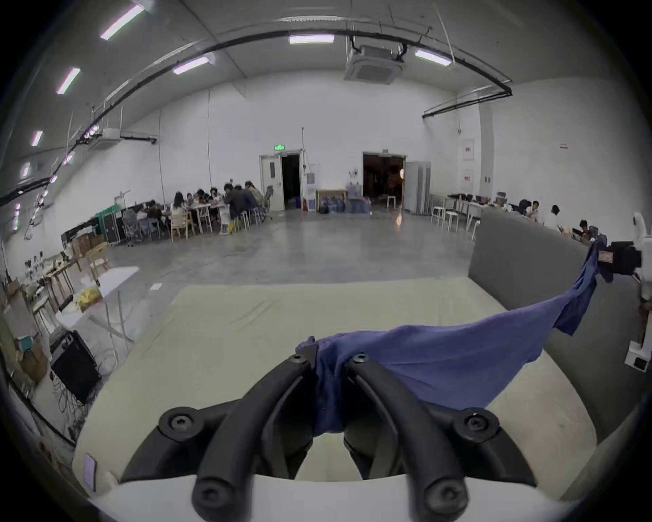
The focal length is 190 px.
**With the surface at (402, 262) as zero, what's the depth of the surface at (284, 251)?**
Around 0.45 m deeper.

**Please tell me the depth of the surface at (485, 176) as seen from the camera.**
About 5.00 m from the camera.

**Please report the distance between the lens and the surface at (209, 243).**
Roughly 3.70 m from the viewpoint.

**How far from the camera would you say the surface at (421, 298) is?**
The camera is 0.95 m from the surface at (421, 298).

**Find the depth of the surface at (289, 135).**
It's 5.50 m away.

